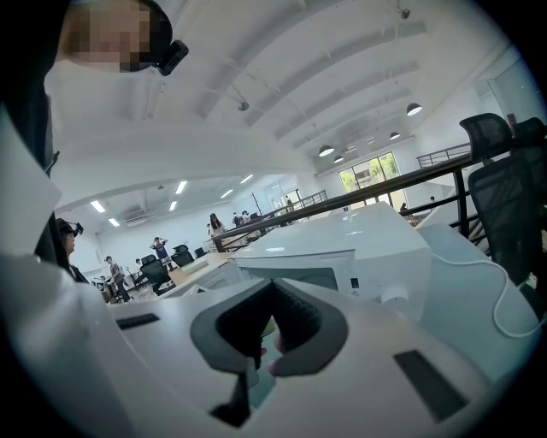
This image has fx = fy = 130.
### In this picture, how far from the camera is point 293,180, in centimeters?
~522.8 centimeters

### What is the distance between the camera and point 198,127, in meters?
~2.413 meters

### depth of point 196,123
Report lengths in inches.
~90.2 inches

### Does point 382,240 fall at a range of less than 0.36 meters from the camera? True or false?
true

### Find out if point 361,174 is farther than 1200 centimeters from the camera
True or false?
false

